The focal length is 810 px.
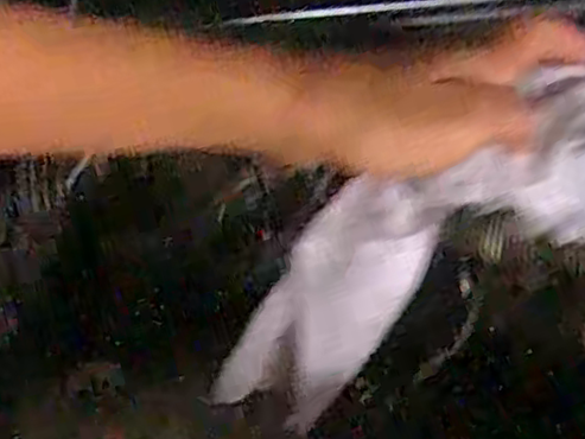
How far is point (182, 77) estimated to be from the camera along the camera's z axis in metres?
0.31

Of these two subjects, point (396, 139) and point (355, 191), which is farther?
point (355, 191)

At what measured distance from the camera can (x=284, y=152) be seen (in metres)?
0.32

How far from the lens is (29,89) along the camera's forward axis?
0.30 meters

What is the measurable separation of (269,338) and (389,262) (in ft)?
0.27

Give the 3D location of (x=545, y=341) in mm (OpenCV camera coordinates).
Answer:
(237, 114, 761)

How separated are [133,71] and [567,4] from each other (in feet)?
1.20

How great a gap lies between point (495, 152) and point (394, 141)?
0.06 metres

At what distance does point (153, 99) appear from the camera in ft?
1.03

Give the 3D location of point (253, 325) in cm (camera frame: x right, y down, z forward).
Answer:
(-2.1, 5.8, 44.1)

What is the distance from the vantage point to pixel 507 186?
0.36m

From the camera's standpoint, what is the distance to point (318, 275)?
42.1 cm

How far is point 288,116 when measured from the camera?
0.31 metres

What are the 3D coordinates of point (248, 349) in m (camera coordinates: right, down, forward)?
(-0.024, 0.072, 0.448)

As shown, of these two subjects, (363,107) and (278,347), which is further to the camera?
(278,347)

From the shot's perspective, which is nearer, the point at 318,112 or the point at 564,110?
the point at 318,112

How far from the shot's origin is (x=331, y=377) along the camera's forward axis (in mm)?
451

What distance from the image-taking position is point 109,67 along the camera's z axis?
11.80 inches

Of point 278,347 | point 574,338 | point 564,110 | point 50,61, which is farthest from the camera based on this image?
point 574,338

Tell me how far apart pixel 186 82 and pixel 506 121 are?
124 mm

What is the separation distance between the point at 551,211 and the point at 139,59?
201 millimetres

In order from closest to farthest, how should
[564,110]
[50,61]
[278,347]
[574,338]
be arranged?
[50,61] < [564,110] < [278,347] < [574,338]

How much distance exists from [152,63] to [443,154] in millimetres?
117
